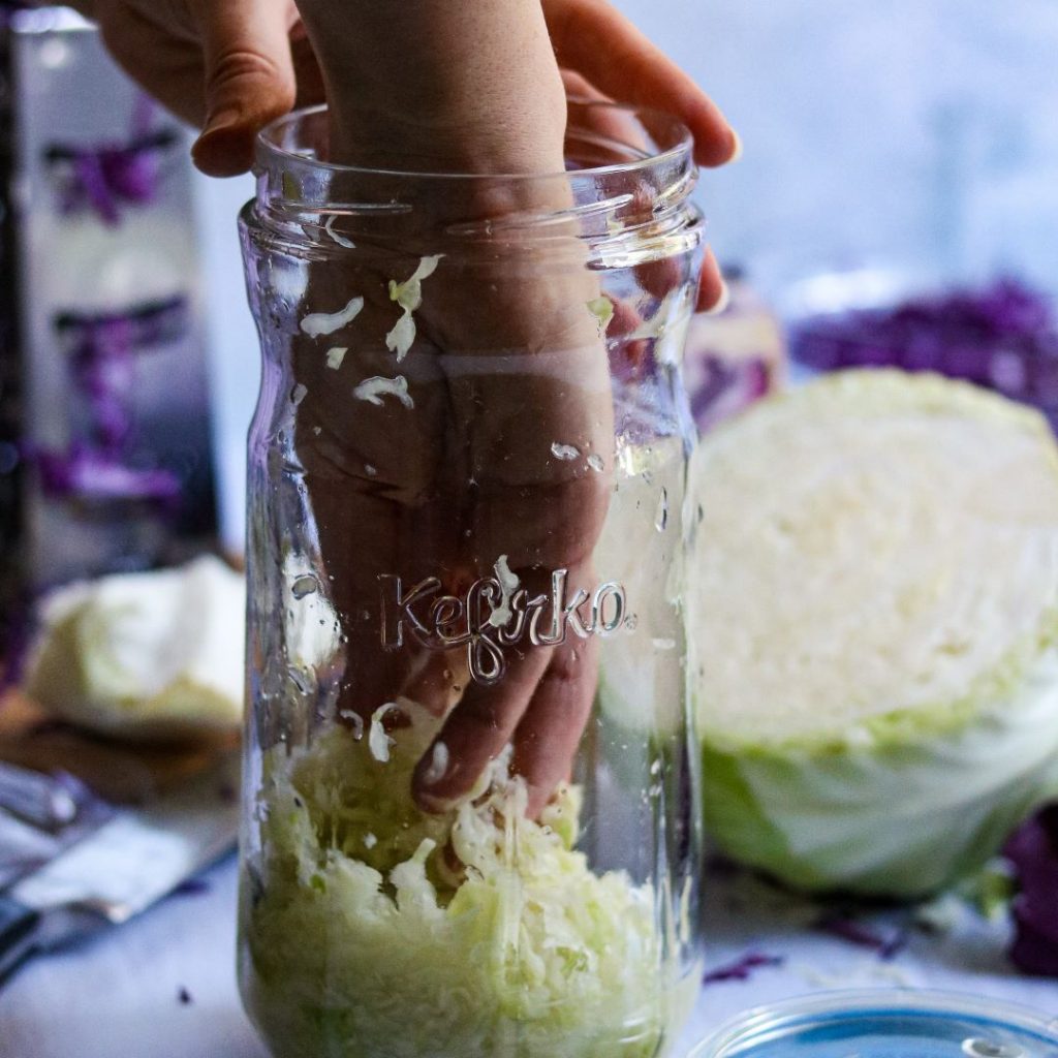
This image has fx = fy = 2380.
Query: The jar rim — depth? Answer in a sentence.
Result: I'd estimate 51.6 cm.
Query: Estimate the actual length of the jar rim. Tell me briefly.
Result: 10.1 cm.
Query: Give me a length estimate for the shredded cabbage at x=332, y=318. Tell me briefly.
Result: Approximately 1.5 cm.
